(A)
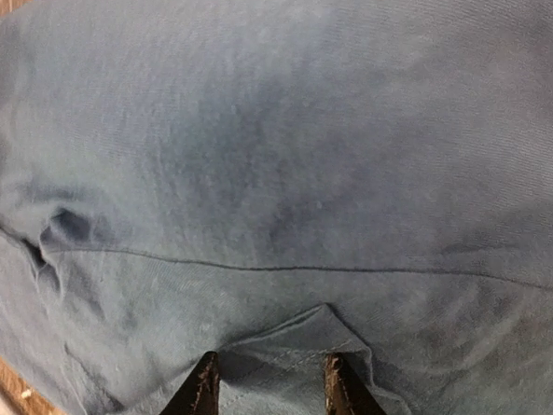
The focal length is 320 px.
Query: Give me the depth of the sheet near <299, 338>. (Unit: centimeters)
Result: 9.5cm
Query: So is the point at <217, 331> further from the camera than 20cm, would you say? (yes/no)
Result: no
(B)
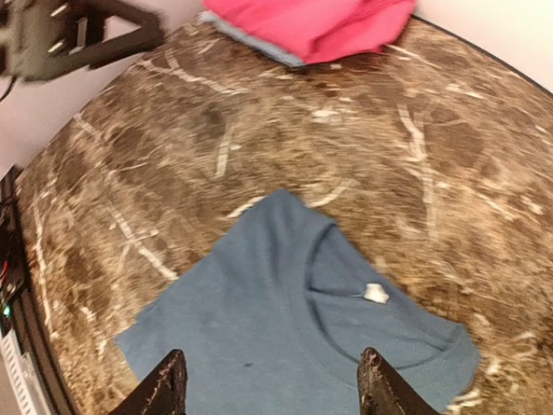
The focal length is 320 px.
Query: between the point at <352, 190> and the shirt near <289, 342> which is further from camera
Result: the point at <352, 190>
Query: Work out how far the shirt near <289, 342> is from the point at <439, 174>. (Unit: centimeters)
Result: 21.9cm
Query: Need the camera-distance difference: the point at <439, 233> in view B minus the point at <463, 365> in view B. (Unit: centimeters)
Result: 7.1cm
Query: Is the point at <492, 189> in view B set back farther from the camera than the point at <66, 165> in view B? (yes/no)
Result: no
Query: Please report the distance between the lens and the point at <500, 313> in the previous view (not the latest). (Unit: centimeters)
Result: 7.9cm
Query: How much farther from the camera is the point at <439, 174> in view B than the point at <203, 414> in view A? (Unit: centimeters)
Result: 22.7cm
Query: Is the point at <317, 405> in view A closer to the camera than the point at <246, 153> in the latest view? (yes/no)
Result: yes
